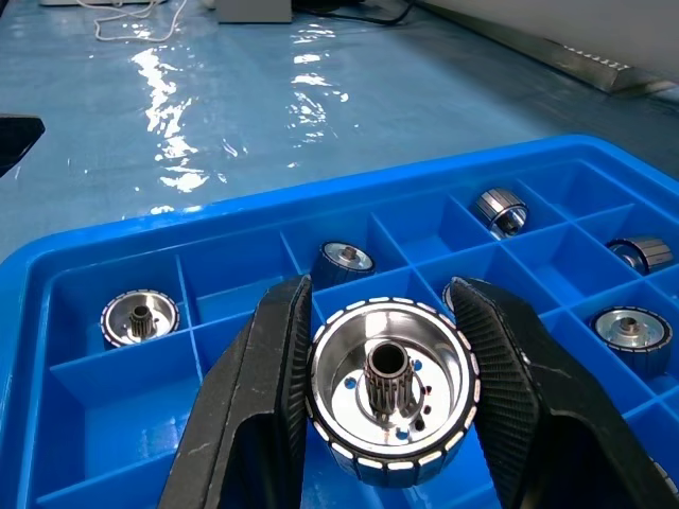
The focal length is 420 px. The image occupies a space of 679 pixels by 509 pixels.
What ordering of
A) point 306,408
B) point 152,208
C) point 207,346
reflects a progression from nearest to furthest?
point 306,408
point 207,346
point 152,208

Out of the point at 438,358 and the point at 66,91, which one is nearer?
the point at 438,358

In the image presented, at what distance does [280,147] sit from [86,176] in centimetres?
15.9

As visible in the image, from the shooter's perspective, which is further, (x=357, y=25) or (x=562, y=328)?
(x=357, y=25)

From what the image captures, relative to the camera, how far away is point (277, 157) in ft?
1.185

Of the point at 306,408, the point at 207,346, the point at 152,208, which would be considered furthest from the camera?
the point at 152,208

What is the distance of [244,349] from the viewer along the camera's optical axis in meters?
0.070

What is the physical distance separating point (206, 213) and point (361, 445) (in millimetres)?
155

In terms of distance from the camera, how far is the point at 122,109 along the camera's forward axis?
0.419m

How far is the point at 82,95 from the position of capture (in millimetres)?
441

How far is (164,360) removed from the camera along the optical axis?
17.6cm

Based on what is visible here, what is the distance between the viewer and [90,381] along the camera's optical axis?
16.8cm

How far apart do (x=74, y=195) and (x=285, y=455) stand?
0.315m

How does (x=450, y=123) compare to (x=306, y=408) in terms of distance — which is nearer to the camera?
(x=306, y=408)

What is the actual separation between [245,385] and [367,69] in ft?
1.796

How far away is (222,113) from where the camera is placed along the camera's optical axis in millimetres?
421

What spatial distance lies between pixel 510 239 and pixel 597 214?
2.69 inches

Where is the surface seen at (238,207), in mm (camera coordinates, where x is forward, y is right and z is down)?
(208, -48, -24)

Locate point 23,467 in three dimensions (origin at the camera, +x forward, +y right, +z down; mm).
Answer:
(127, -96, 65)

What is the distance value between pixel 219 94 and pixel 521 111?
0.335 meters

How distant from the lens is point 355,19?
2.367 ft

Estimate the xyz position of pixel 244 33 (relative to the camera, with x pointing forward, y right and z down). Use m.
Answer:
(0.635, -0.140, -0.343)

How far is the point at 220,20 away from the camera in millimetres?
674
